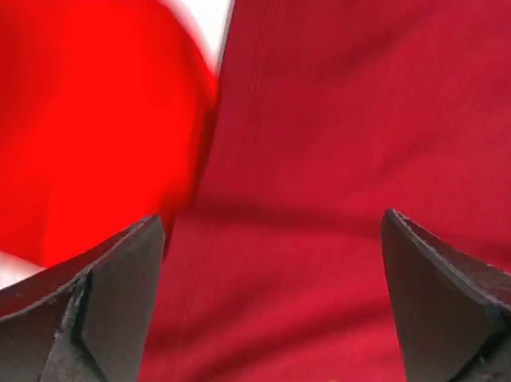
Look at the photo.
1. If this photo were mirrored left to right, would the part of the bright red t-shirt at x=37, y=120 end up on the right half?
yes
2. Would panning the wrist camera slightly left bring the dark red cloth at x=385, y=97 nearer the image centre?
no
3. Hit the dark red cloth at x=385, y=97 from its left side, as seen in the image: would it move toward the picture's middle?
no
